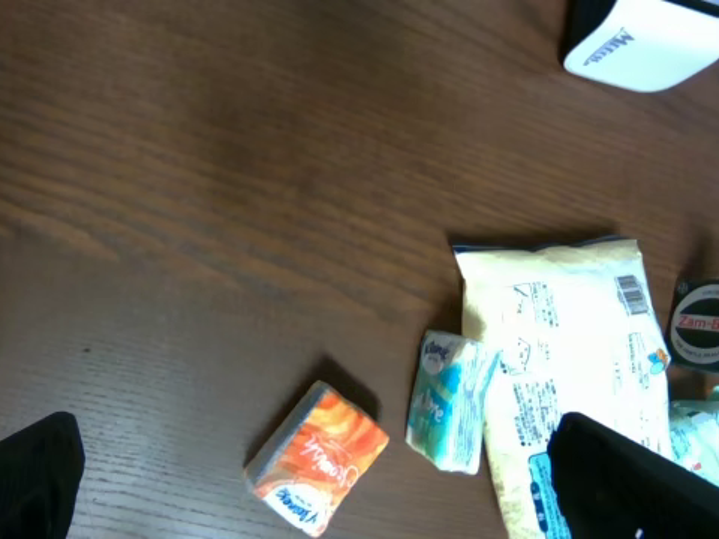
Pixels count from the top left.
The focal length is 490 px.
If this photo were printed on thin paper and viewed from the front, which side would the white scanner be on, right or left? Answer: right
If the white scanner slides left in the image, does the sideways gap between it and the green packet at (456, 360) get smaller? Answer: yes
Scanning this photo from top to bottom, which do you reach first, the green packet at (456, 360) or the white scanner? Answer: the white scanner
